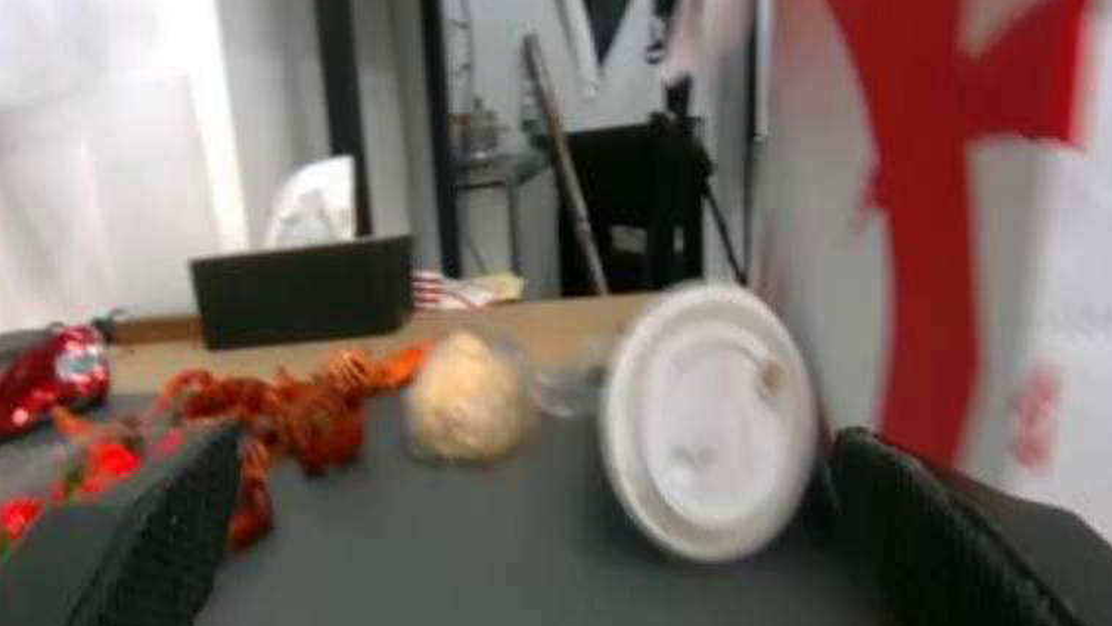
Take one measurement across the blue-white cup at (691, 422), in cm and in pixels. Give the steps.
True size ≈ 9.0 cm
Edges: (598, 427), (818, 416)
Size in pixels = √((818 − 598)² + (427 − 416)²) = 220 px
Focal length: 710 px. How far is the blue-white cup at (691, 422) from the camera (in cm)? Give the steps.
Depth = focal length × true size ÷ size in pixels = 710 × 9.0 ÷ 220 = 29.0 cm
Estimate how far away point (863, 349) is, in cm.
25.8
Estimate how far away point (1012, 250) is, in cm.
18.2
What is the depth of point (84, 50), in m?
0.856
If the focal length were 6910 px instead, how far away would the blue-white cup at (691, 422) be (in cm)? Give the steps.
Depth = focal length × true size ÷ size in pixels = 6910 × 9.0 ÷ 220 = 282.7 cm
